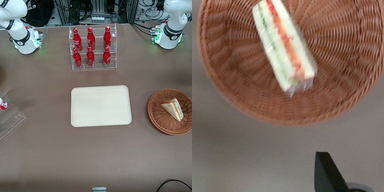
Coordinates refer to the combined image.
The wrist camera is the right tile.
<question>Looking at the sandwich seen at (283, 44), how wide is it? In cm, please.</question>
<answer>5.5 centimeters</answer>
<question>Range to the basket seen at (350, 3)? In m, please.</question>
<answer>0.421 meters</answer>
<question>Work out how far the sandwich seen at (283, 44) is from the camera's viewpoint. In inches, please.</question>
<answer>14.5 inches</answer>
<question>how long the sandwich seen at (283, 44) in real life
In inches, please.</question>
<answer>5.8 inches</answer>
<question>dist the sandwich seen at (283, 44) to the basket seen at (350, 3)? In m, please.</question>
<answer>0.139 meters</answer>
